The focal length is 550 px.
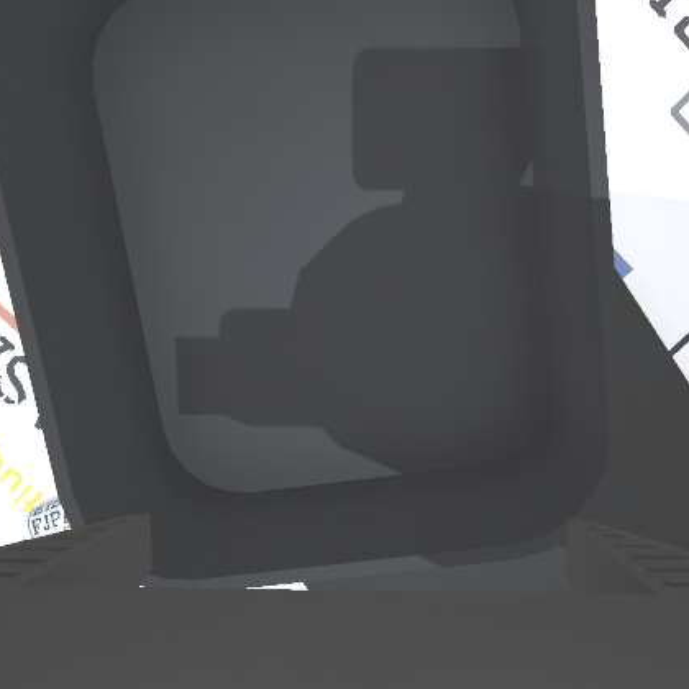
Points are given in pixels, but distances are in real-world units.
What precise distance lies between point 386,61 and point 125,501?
0.747 feet

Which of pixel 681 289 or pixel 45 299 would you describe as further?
pixel 681 289

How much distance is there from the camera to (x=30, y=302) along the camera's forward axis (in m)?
0.209

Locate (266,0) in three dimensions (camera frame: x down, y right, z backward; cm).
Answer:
(-15.7, -3.5, -25.6)

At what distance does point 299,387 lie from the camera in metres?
0.284

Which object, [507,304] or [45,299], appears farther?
[507,304]

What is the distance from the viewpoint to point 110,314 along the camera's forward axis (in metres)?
0.261

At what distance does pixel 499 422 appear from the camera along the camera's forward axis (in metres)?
0.276

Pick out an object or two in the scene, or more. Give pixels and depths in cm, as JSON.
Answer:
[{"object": "bin", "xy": [301, 212], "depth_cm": 27.0}]

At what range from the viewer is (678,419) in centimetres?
26.9

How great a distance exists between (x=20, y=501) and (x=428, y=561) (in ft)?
0.771

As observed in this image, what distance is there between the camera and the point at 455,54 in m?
0.250

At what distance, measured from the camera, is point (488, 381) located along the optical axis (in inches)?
10.76

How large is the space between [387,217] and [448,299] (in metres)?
0.049

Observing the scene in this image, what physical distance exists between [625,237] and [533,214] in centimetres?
4.8

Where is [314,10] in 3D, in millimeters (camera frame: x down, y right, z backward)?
(-153, -13, -254)

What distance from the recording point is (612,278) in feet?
0.602
